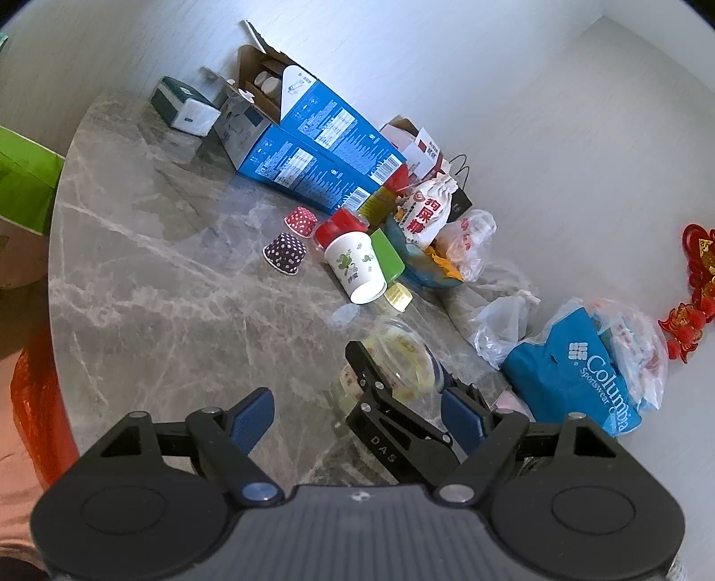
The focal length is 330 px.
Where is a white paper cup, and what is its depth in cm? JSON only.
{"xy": [351, 259], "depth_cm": 42.0}
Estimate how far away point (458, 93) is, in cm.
87.4
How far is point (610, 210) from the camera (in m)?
0.81
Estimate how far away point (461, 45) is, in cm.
70.5
